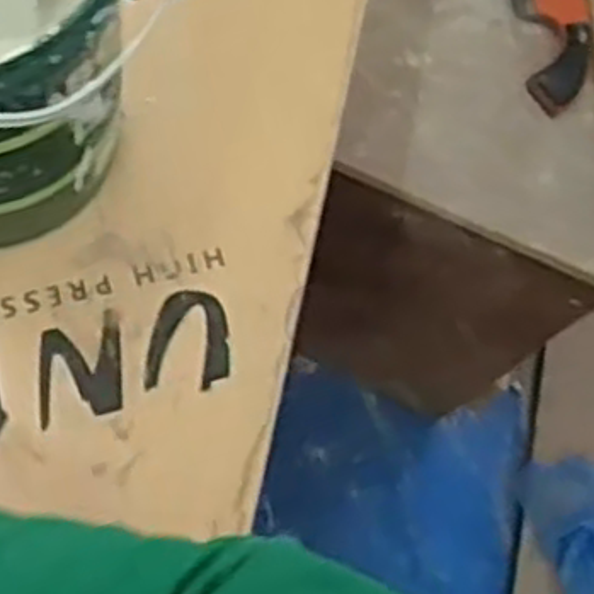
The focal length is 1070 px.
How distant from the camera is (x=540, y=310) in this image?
42.96 inches

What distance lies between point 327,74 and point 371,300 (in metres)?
0.611

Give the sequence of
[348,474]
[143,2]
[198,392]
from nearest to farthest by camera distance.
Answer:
[198,392]
[143,2]
[348,474]

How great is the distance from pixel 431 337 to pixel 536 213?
323 mm

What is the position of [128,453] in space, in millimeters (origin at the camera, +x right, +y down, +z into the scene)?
(-94, 86, 607)

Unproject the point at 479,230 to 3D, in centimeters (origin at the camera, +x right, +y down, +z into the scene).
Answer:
(16.1, -6.1, 98.8)

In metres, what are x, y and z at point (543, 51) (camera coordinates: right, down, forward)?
(0.228, -0.229, 1.011)

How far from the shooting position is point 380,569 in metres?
1.468

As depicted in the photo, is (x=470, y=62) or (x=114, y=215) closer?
(x=114, y=215)

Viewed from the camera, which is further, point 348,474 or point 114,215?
point 348,474

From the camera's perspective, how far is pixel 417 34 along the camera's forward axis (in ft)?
3.313

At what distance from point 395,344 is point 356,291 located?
3.61 inches

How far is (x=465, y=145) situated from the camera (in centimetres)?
98.9

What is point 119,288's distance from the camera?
633mm

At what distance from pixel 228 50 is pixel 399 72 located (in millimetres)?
334

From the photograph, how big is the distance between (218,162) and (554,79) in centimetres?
45.0

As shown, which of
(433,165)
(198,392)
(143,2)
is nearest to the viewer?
(198,392)

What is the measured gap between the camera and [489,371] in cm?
126.6

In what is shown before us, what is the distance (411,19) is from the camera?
1015 millimetres

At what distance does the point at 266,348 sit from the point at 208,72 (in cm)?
18.7

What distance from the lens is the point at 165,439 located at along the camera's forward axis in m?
0.612

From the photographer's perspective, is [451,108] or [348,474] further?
[348,474]

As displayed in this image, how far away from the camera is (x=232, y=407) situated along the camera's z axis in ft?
2.038
